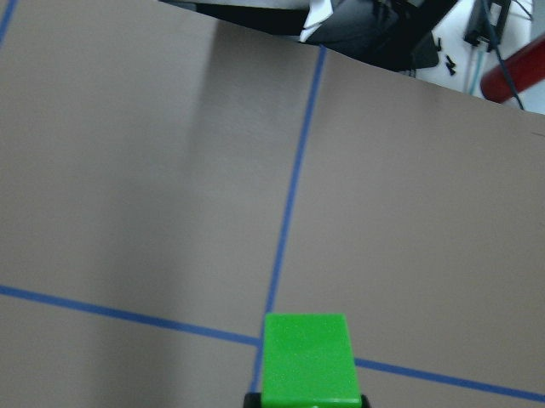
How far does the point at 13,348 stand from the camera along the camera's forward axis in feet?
1.440

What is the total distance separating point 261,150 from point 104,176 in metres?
0.199

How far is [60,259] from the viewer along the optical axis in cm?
46.1

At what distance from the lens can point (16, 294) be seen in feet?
1.467

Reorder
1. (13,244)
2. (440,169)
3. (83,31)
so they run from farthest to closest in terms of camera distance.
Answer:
(440,169), (83,31), (13,244)

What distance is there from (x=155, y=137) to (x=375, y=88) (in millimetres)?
314

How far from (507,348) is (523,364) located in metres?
0.032

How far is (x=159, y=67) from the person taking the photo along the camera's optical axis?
0.515 m

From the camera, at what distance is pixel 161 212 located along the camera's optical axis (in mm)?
488

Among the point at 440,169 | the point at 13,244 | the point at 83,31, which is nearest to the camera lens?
the point at 13,244

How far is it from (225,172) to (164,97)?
125mm

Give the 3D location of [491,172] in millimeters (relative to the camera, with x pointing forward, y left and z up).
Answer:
(577, -320, 45)

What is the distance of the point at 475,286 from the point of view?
54.5cm

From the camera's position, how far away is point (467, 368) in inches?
20.70

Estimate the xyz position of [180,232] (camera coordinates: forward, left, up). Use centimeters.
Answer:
(48.9, 11.5, -3.7)

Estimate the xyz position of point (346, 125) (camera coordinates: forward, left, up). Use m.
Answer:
(0.548, -0.101, 0.108)

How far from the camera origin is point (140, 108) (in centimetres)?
50.3

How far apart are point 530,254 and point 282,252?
1.201 ft

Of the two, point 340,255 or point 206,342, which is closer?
point 206,342

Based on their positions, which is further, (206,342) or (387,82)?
(387,82)

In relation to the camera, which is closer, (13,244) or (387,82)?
(13,244)

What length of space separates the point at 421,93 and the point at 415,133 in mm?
61

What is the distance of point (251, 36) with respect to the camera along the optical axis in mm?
543
